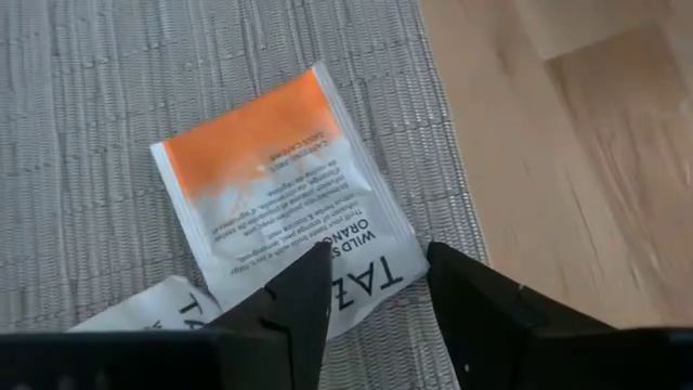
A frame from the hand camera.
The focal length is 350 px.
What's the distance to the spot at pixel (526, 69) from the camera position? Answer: It's about 4.5 inches away.
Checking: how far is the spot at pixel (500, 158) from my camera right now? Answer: Maybe 4.4 inches.
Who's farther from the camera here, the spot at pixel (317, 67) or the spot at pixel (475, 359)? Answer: The spot at pixel (317, 67) sits farther back.
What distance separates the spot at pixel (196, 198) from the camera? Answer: It's roughly 4.6 inches from the lens.
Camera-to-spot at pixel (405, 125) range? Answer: Maybe 4.6 inches.
